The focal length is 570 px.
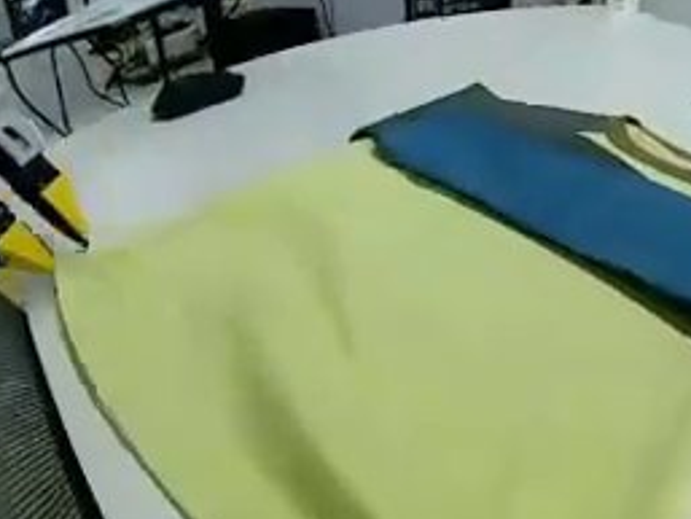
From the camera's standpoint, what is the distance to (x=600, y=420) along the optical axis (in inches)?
7.32

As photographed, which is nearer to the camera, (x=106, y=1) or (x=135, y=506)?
(x=135, y=506)

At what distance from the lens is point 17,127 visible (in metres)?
0.329

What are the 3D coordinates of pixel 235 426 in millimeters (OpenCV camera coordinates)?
(-43, 62, 210)

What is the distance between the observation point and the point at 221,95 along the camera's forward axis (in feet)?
1.929

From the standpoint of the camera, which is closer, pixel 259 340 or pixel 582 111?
pixel 259 340

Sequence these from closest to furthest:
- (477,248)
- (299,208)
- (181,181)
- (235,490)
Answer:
(235,490) < (477,248) < (299,208) < (181,181)

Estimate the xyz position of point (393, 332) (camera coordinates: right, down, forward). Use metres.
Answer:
(0.021, 0.031, 0.242)

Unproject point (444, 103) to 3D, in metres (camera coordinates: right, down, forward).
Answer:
(0.077, -0.134, 0.462)

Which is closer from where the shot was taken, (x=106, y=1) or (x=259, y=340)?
(x=259, y=340)

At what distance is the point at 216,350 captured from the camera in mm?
248

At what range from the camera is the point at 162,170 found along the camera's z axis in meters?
0.453

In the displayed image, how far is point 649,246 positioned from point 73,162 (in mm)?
522

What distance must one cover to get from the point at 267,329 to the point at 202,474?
0.075 metres

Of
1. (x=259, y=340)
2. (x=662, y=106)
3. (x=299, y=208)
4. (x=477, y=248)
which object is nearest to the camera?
(x=259, y=340)

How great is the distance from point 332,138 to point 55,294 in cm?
23.4

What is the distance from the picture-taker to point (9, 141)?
0.321m

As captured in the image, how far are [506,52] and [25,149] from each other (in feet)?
1.771

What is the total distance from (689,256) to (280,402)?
214mm

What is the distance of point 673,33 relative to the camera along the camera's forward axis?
850 millimetres

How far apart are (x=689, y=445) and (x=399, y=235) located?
182 mm

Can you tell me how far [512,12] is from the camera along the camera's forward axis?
0.926m

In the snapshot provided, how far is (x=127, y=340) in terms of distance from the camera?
10.48 inches
